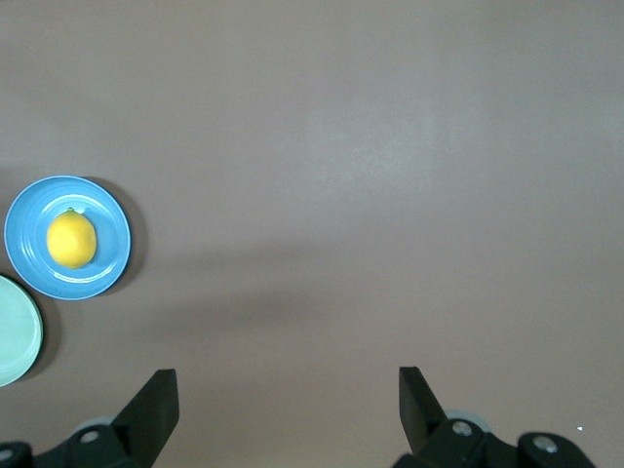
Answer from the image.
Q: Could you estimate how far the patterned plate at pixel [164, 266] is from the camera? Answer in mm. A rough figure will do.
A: Can't see any patterned plate
Q: please estimate depth for the spot at pixel [568, 119]
Answer in mm. A rough figure will do.
A: 589
Q: Locate a blue plate and estimate the distance from the camera (mm).
A: [110, 263], 605 mm
